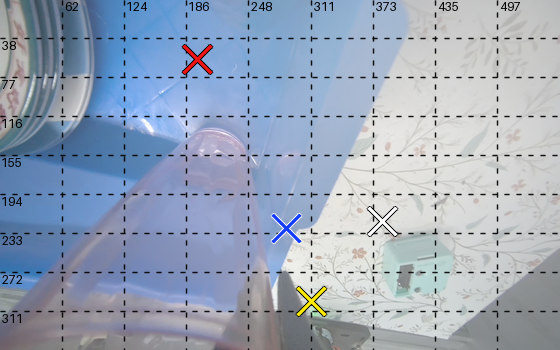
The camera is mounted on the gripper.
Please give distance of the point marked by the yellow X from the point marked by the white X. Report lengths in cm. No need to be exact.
15 cm

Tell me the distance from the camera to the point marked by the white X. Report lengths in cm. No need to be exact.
23 cm

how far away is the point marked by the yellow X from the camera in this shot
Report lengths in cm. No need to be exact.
29 cm

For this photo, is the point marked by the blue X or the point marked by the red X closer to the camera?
the point marked by the blue X

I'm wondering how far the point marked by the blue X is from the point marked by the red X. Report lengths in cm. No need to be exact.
13 cm

